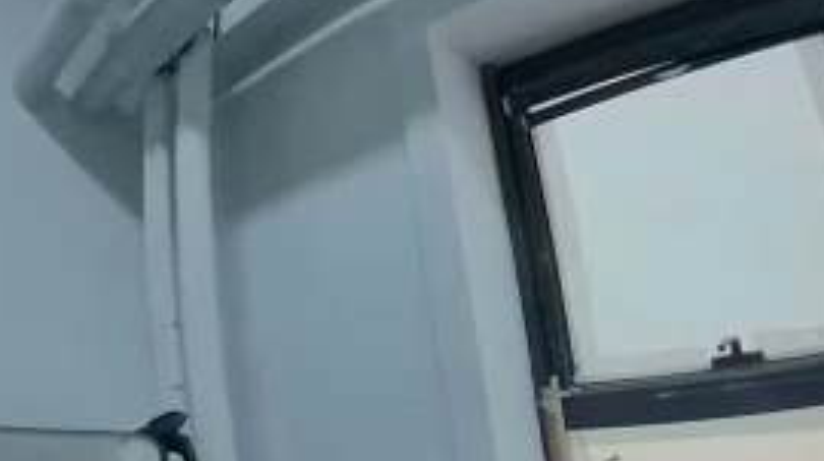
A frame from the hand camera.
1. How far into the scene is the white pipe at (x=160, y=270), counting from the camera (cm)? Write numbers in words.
one hundred seven centimetres
